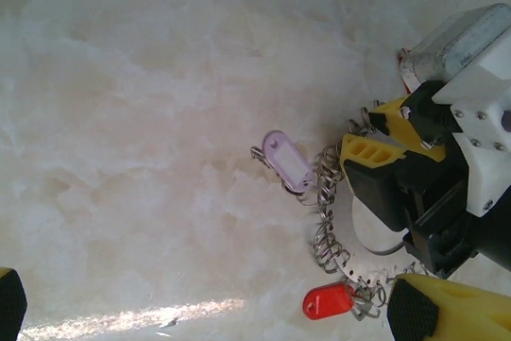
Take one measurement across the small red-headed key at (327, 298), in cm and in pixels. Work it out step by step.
True size ~ 2.4 cm
Edges: (324, 286), (332, 316)
Apparent size = sqrt((332 - 324)**2 + (316 - 286)**2) = 31 px
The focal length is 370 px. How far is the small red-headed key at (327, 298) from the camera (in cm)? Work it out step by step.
Distance from the camera = focal length * true size / apparent size = 370 * 2.4 / 31 = 28.6 cm
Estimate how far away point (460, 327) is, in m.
0.07
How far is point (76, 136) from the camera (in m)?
0.20
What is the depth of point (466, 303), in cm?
7.3
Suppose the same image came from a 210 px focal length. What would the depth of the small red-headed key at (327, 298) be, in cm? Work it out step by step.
Distance from the camera = focal length * true size / apparent size = 210 * 2.4 / 31 = 16.3 cm
